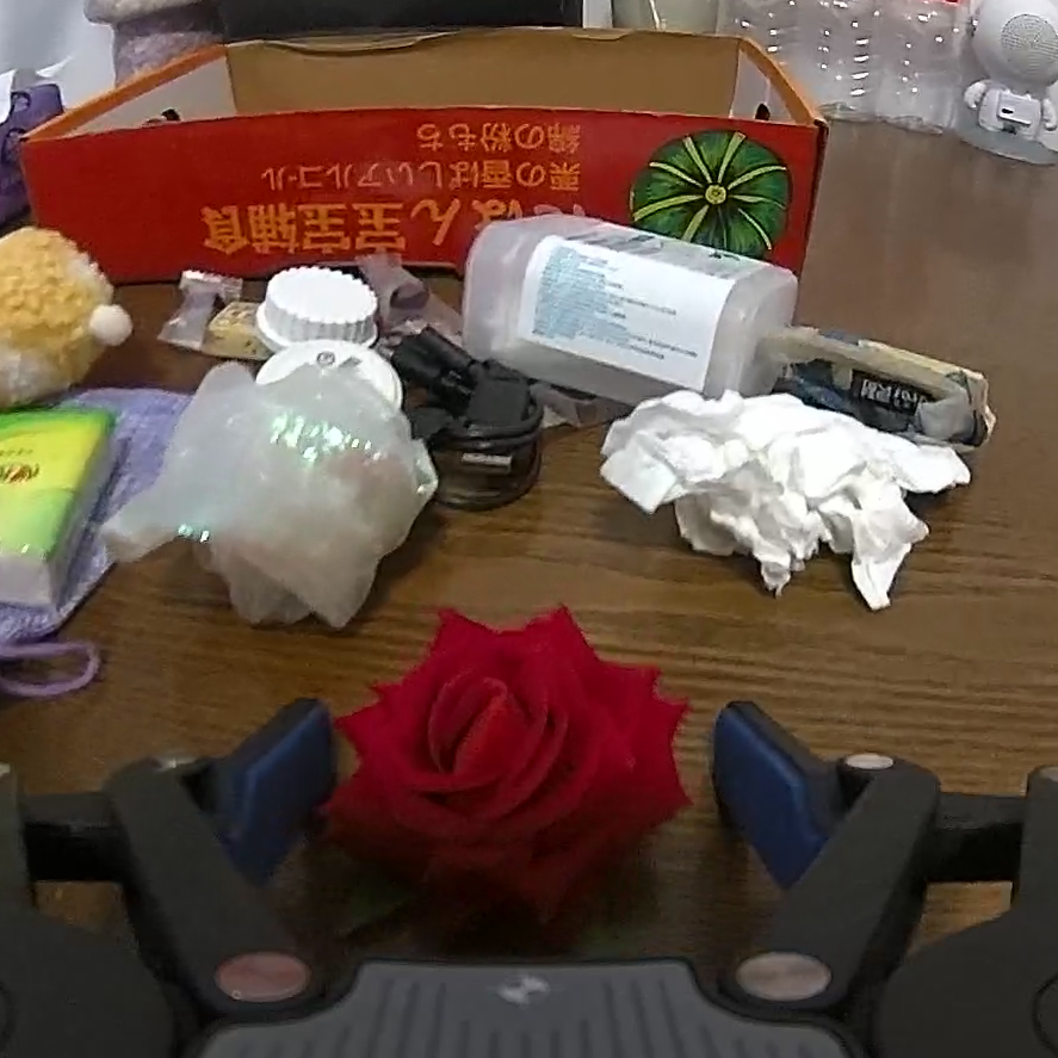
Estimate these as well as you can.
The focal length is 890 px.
With left and right reversed by mistake, which of the green tissue pack or the red rose at (x=513, y=769) would be picked as 'the one on the right'?
the green tissue pack
If the red rose at (x=513, y=769) were picked up and set down right beside the green tissue pack, would it have moved mostly toward the camera or away from the camera?
away from the camera
Of the green tissue pack and the red rose at (x=513, y=769), is the green tissue pack the one that isn't nearer the camera?
yes
If an object at the centre and the green tissue pack were listed from left to right, would the green tissue pack be listed after or before the centre object?
before
If you cropped rows off the bottom of the photo one at a time, which of the green tissue pack or the red rose at (x=513, y=769) would disappear first?
the red rose
Counting pixel rows from the top of the image, which of the green tissue pack or the red rose at (x=513, y=769) has the lower row index?
the green tissue pack
